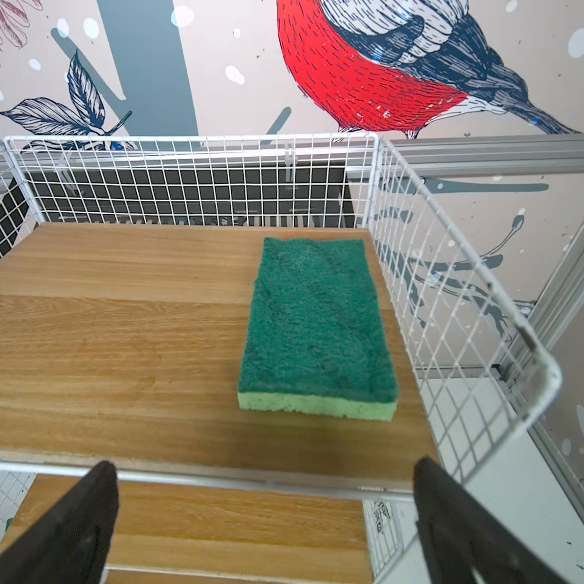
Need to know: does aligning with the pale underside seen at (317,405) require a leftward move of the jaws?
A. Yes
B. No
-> B
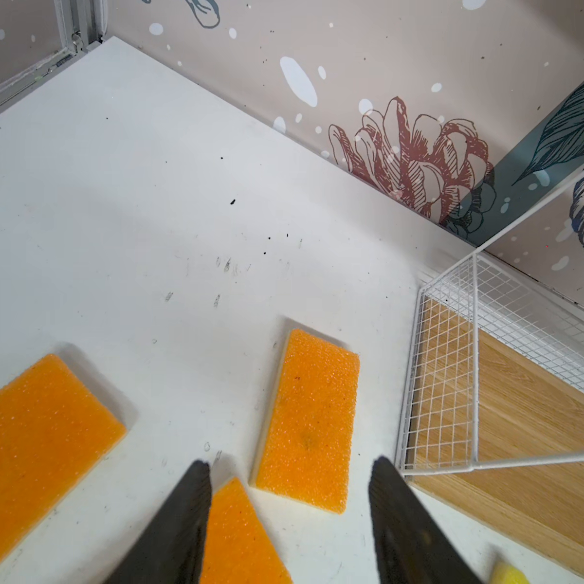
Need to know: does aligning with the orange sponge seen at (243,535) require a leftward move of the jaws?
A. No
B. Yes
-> B
